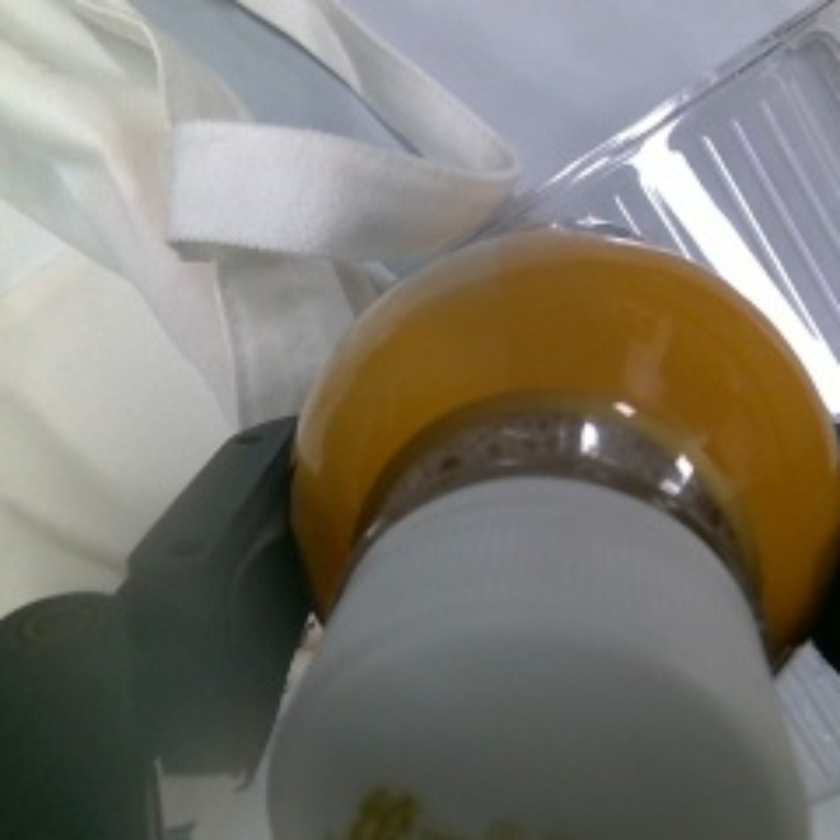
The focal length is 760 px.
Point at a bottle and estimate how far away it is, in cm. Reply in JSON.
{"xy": [565, 491], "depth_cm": 6.4}
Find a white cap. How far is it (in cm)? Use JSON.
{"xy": [533, 698], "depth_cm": 5.2}
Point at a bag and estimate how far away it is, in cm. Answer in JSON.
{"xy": [57, 281], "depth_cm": 27.1}
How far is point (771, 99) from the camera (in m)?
0.238
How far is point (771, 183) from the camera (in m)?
0.244
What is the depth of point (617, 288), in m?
0.078
